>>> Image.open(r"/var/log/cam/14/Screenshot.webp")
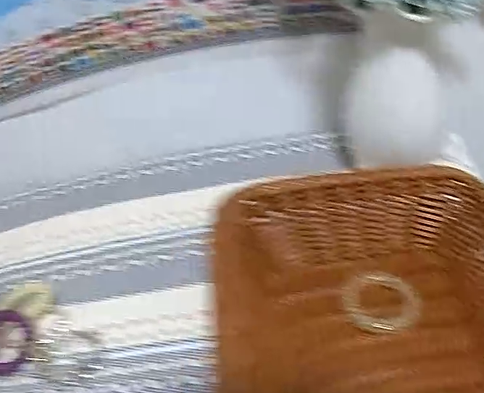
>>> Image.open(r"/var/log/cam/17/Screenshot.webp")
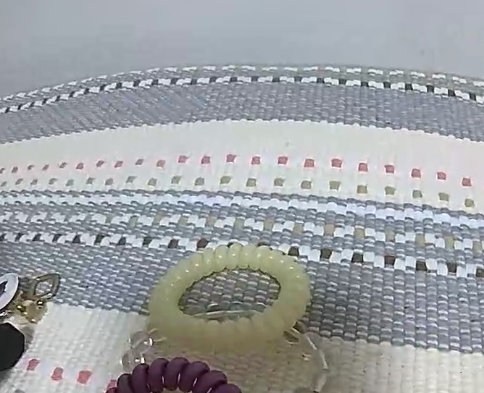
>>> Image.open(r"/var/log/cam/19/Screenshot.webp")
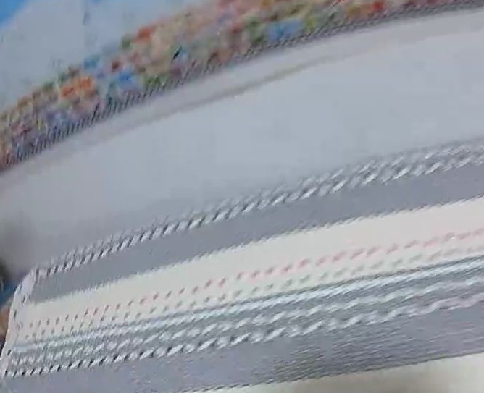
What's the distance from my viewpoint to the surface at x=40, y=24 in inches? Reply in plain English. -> The surface at x=40, y=24 has a depth from the camera of 13.2 in.
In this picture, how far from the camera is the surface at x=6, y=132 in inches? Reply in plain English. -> By my estimate, the surface at x=6, y=132 is 16.0 in from the camera.
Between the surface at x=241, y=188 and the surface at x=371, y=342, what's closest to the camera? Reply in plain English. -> Of the surface at x=241, y=188 and the surface at x=371, y=342, the shallower in depth is the surface at x=371, y=342.
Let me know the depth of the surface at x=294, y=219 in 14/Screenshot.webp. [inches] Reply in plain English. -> The camera is separated from the surface at x=294, y=219 in 14/Screenshot.webp by 12.2 in.
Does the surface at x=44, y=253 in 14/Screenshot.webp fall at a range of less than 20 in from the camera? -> Yes.
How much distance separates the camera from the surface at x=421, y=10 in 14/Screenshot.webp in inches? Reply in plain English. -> From where the picture was taken, the surface at x=421, y=10 in 14/Screenshot.webp is about 11.2 in away.
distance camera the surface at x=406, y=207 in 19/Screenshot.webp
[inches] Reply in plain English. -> The surface at x=406, y=207 in 19/Screenshot.webp has a depth from the camera of 12.3 in.
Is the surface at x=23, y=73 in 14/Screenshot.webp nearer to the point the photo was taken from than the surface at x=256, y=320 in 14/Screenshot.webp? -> No.
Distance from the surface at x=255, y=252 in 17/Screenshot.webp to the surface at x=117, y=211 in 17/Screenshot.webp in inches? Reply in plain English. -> The surface at x=255, y=252 in 17/Screenshot.webp lies at a distance from the surface at x=117, y=211 in 17/Screenshot.webp of about 3.1 in.
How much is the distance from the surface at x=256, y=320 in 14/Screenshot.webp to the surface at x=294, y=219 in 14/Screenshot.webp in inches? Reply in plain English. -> A string stretched from the surface at x=256, y=320 in 14/Screenshot.webp to the surface at x=294, y=219 in 14/Screenshot.webp would measure 3.4 in.
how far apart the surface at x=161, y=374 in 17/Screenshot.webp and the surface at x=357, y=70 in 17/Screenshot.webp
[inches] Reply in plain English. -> Measured point to point, the surface at x=161, y=374 in 17/Screenshot.webp and the surface at x=357, y=70 in 17/Screenshot.webp are 8.4 in apart.
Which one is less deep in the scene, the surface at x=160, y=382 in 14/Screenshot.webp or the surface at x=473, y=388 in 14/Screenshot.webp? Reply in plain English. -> Out of the surface at x=160, y=382 in 14/Screenshot.webp and the surface at x=473, y=388 in 14/Screenshot.webp, closest to the camera is the surface at x=473, y=388 in 14/Screenshot.webp.
